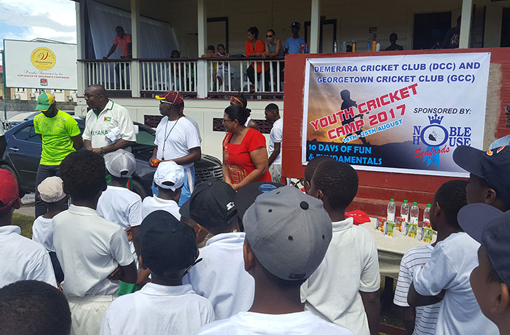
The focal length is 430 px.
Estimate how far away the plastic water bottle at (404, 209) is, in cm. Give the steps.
Endpoints: (405, 199), (404, 221)
Physical size: about 21.5 cm
Apparent size = sqrt((405 - 404)^2 + (221 - 199)^2) = 22 px
Distance = focal length * physical size / apparent size = 430 * 21.5 / 22 = 420.2 cm
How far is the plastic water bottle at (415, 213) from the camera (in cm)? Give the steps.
Endpoints: (415, 201), (413, 223)
Physical size: about 20.4 cm
Apparent size = sqrt((415 - 413)^2 + (223 - 201)^2) = 22 px
Distance = focal length * physical size / apparent size = 430 * 20.4 / 22 = 398.7 cm
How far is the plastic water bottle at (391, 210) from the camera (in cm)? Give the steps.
Endpoints: (392, 198), (390, 222)
Physical size: about 22.8 cm
Apparent size = sqrt((392 - 390)^2 + (222 - 198)^2) = 24 px
Distance = focal length * physical size / apparent size = 430 * 22.8 / 24 = 408.5 cm
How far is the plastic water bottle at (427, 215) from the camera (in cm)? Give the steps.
Endpoints: (427, 203), (426, 227)
Physical size: about 21.0 cm
Apparent size = sqrt((427 - 426)^2 + (227 - 203)^2) = 24 px
Distance = focal length * physical size / apparent size = 430 * 21.0 / 24 = 376.2 cm
